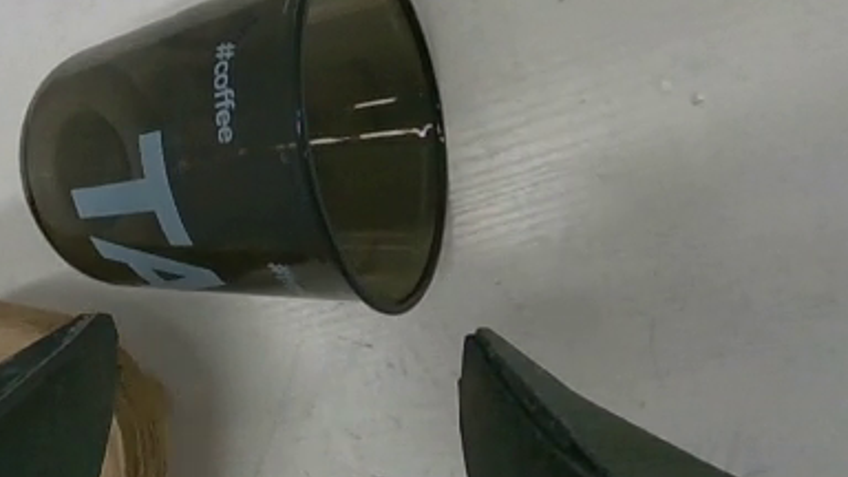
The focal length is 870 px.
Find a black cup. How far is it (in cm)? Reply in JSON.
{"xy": [246, 144], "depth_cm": 17.3}
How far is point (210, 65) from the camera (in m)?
0.18
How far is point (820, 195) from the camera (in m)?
0.22
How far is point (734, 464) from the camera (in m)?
0.23
